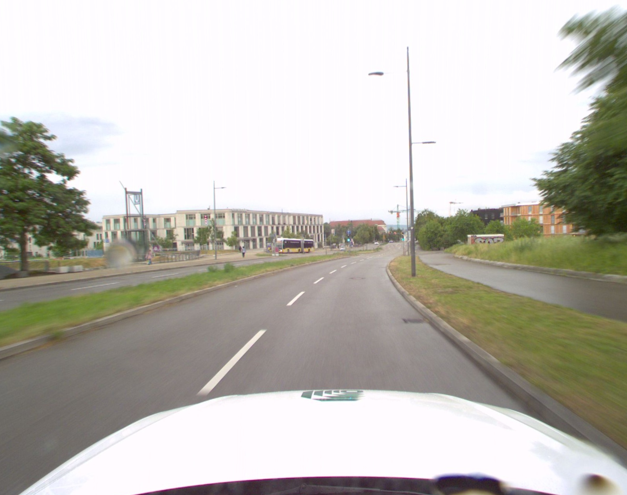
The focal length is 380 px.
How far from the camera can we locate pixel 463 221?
213ft

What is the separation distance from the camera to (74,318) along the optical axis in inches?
291

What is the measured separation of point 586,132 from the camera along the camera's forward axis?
102 inches

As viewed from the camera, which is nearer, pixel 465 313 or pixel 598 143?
pixel 598 143

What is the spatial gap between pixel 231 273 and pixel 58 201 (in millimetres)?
16302

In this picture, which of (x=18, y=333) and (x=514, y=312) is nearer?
(x=18, y=333)

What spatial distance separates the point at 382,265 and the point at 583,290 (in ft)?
65.3

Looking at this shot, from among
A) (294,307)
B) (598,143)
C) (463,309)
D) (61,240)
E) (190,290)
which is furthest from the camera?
(61,240)

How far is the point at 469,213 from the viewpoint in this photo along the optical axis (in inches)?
2598

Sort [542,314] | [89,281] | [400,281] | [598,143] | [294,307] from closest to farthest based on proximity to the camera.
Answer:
[598,143] → [542,314] → [294,307] → [400,281] → [89,281]

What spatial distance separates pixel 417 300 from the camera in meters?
9.89

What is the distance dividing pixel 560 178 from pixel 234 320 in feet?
43.7

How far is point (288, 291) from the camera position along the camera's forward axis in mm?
13283

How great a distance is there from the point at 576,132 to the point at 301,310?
743 cm

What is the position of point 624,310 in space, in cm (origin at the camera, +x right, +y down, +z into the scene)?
(589, 119, 696)

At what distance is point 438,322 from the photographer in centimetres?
714

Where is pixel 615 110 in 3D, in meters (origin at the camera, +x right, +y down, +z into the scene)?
(1.84, -0.83, 2.24)

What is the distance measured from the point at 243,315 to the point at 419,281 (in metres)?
8.32

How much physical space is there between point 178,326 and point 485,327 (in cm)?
570

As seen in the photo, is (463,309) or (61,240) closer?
(463,309)

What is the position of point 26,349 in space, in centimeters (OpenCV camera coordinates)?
(-430, 152, 587)

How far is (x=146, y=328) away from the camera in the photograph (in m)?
7.47

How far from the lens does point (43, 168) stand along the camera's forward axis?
27.5 meters
